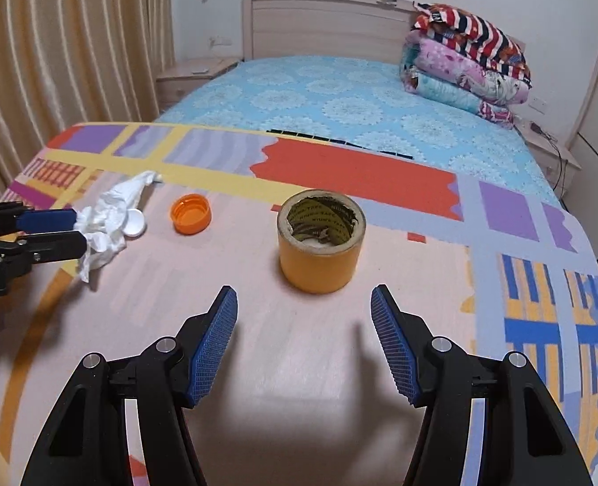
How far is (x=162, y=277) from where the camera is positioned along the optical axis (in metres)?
0.16

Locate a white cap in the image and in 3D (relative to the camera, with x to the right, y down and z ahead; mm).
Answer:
[134,221], at (-124, -14, 178)

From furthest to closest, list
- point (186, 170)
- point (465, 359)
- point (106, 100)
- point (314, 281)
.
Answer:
1. point (106, 100)
2. point (186, 170)
3. point (314, 281)
4. point (465, 359)

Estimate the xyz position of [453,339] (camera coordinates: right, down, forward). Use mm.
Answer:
(91, 59, 137)

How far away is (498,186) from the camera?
0.716 ft

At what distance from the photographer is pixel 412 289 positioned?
15.9 centimetres

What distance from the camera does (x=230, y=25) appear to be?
1386mm

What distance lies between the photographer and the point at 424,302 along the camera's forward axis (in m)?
0.15

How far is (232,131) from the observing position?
0.872 feet

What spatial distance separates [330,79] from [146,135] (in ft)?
3.66

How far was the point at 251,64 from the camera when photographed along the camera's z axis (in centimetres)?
134.0

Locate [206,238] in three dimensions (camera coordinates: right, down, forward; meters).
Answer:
(-0.065, -0.003, 0.184)

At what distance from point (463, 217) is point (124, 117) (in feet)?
6.08

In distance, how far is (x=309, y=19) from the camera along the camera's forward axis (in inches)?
48.89

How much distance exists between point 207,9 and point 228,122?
1381 mm

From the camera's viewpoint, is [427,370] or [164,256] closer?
[427,370]

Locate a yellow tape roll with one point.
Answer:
(321, 241)

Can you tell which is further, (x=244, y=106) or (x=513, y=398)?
(x=244, y=106)

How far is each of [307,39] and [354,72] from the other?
1.504ft
